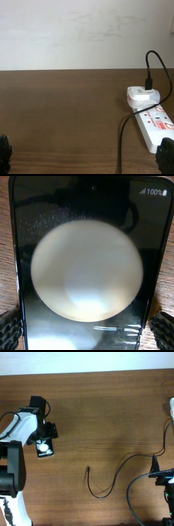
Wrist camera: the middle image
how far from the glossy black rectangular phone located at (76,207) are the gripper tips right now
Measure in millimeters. 64 mm
